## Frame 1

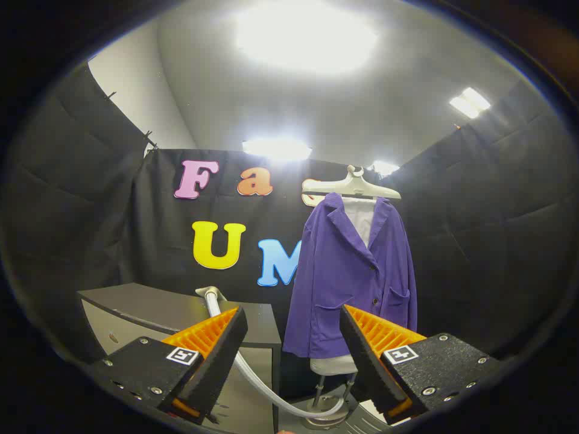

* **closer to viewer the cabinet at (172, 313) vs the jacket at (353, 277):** the cabinet
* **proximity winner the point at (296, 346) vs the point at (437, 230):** the point at (296, 346)
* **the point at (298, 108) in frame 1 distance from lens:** 2152mm
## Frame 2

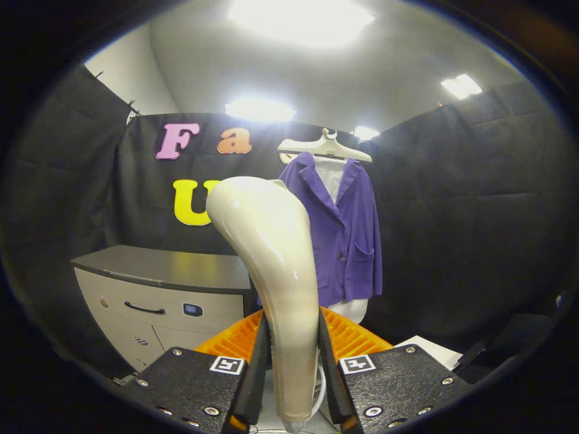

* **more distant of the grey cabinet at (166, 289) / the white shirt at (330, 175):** the white shirt
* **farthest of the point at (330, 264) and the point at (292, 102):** the point at (292, 102)
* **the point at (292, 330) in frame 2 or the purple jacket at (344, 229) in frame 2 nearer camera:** the point at (292, 330) in frame 2
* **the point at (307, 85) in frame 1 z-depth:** 1746mm
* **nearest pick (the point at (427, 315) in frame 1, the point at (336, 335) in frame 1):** the point at (336, 335) in frame 1
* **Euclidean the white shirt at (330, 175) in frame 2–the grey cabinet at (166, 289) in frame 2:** 655mm
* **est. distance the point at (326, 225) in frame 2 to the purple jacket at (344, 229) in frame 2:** 63mm
